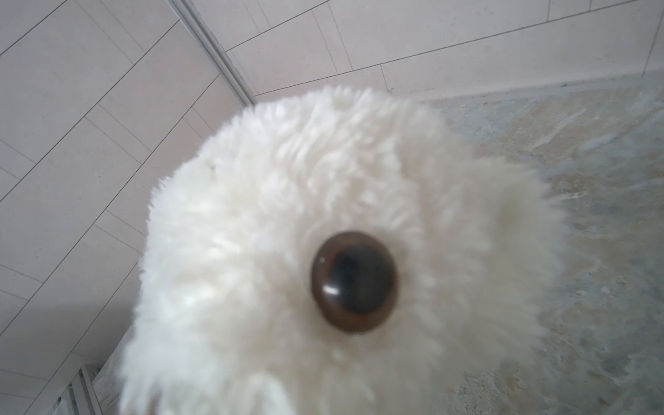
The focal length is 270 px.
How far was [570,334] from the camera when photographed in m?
0.259

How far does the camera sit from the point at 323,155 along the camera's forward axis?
0.080m

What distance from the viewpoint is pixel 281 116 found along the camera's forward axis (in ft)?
0.285

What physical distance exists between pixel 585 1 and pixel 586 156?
6.83 inches

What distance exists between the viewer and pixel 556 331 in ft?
0.865

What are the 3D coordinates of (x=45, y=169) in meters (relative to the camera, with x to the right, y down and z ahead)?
(-0.553, -0.071, 0.474)

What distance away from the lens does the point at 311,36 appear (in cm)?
56.4

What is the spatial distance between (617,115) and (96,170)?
0.843m

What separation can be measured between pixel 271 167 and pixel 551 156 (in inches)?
15.91

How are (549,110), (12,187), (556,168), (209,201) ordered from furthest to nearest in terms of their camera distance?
(12,187), (549,110), (556,168), (209,201)

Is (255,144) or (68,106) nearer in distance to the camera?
(255,144)

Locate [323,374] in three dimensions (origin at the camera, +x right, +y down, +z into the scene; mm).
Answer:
(-2, 36, 61)

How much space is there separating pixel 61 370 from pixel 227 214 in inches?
30.44

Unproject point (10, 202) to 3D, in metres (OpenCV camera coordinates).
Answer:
(-0.589, -0.013, 0.439)

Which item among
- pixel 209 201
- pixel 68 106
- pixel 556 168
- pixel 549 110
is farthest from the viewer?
pixel 68 106

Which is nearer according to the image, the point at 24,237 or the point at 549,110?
the point at 549,110

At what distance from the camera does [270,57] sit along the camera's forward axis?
650mm

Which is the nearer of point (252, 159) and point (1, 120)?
point (252, 159)

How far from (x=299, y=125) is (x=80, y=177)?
66.9 centimetres

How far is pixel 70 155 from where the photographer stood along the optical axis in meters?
0.501

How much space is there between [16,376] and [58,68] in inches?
22.48

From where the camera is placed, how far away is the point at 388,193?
0.077 m

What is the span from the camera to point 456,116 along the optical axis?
1.569 feet
